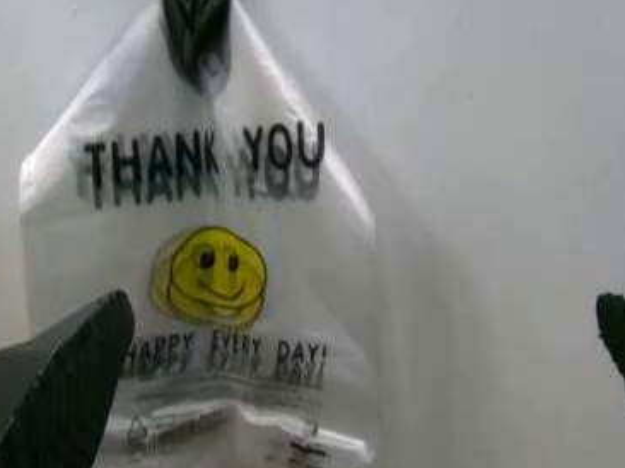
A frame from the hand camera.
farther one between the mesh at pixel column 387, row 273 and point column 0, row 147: Can't see any mesh.
camera-to-point column 417, row 209 distance: 520 mm.
